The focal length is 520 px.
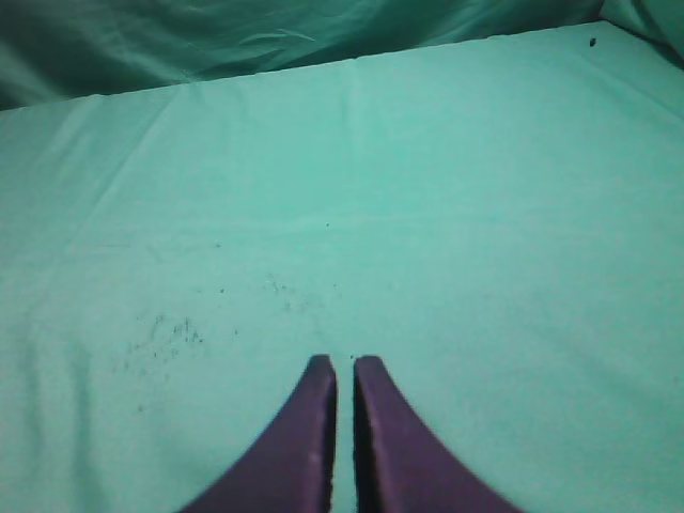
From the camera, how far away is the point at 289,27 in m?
0.70

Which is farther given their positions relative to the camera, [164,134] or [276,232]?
[164,134]

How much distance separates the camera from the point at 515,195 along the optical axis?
1.262 ft

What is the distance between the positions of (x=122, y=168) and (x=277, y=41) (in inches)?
11.54

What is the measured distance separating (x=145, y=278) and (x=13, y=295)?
0.10 meters

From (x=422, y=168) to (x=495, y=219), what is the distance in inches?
3.59

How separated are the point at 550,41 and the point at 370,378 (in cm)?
59.7

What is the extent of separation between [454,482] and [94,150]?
606 mm

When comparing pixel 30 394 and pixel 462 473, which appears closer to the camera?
pixel 462 473

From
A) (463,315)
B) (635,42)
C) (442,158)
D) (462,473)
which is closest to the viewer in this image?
(462,473)

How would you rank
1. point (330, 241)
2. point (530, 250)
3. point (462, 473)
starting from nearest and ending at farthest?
point (462, 473), point (530, 250), point (330, 241)

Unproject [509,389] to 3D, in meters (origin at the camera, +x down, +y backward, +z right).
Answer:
(0.076, -0.263, 0.082)

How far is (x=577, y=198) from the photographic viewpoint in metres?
0.37

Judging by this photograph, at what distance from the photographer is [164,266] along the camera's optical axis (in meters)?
0.40

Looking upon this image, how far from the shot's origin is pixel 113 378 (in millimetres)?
315

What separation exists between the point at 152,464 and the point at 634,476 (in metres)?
0.22

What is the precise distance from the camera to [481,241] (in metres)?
0.35

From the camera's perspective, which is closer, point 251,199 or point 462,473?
point 462,473

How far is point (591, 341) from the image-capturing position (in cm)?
27.6

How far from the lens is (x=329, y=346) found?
0.30 m

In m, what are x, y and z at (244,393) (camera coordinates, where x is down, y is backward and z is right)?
(0.086, -0.289, -0.055)

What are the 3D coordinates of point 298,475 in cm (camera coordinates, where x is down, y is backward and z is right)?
(3.2, -7.1, -0.6)

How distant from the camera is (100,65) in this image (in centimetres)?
75.7
